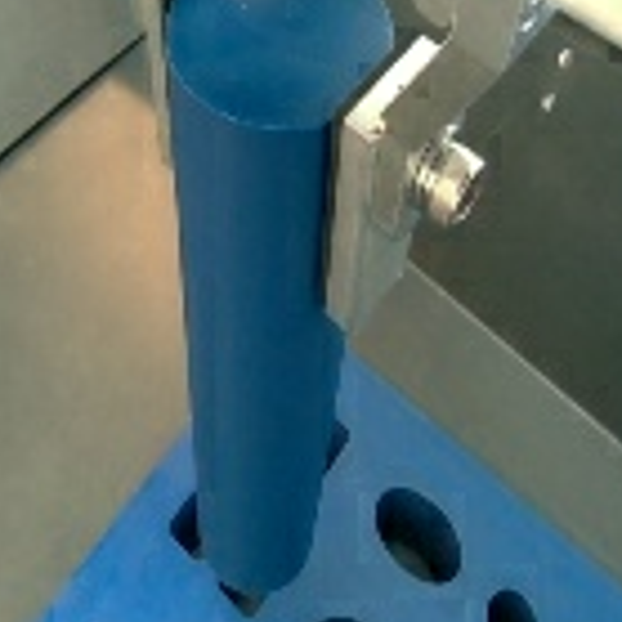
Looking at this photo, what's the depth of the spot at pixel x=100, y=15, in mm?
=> The spot at pixel x=100, y=15 has a depth from the camera of 578 mm.
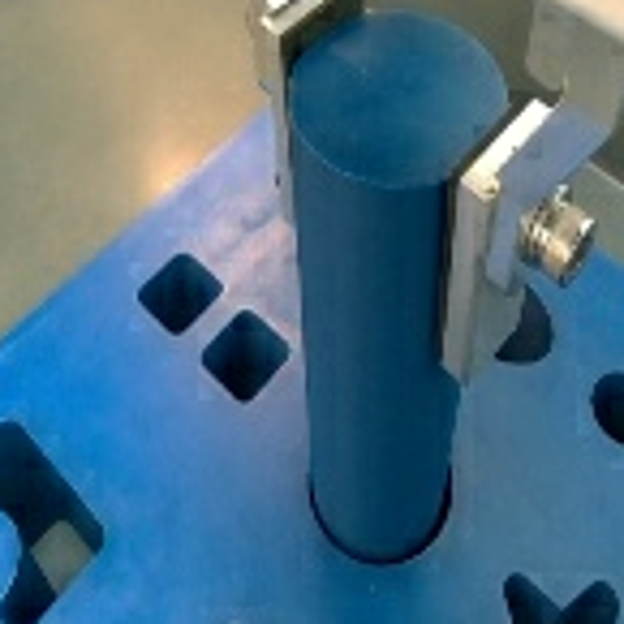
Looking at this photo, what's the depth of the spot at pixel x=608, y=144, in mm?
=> The spot at pixel x=608, y=144 has a depth from the camera of 346 mm.
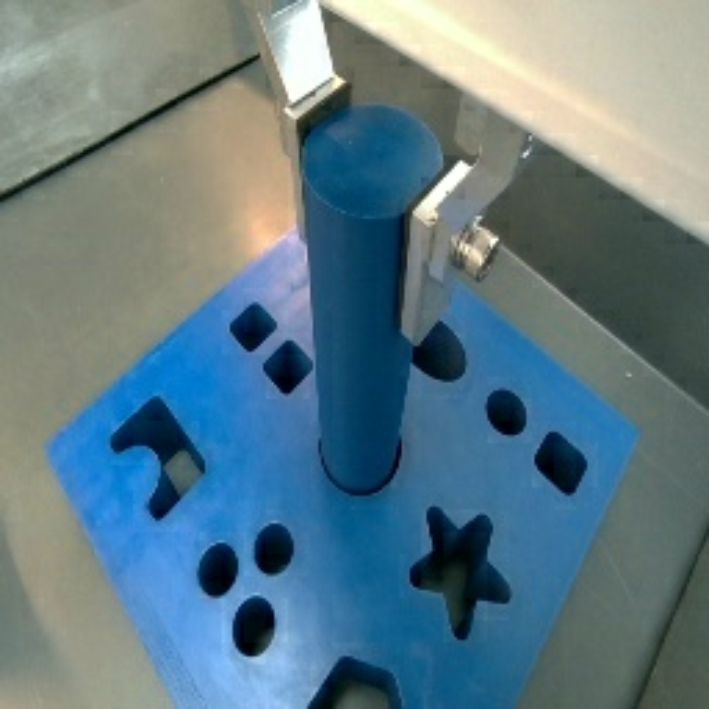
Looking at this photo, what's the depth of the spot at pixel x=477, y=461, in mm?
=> The spot at pixel x=477, y=461 has a depth from the camera of 228 mm.
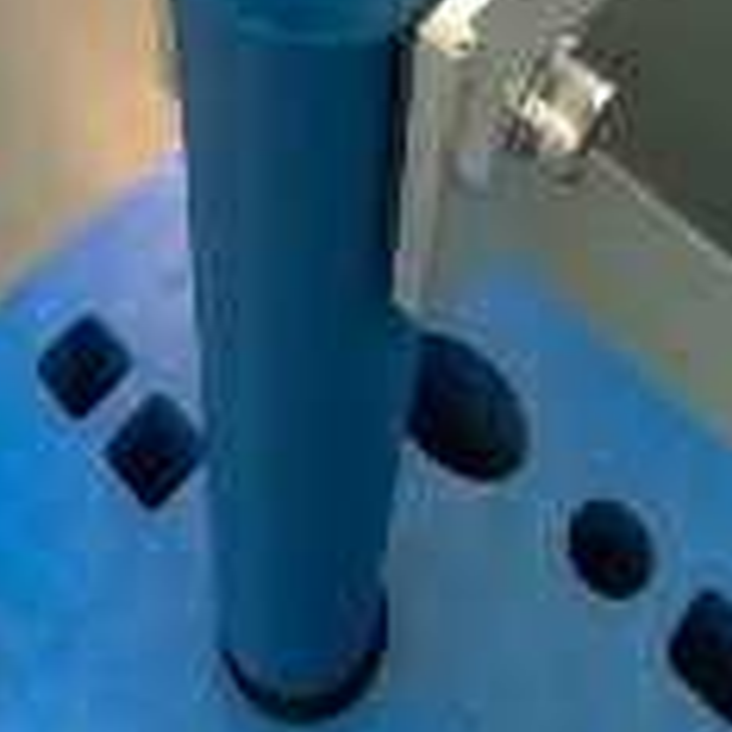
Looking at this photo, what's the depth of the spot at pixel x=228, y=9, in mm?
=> The spot at pixel x=228, y=9 has a depth from the camera of 111 mm.
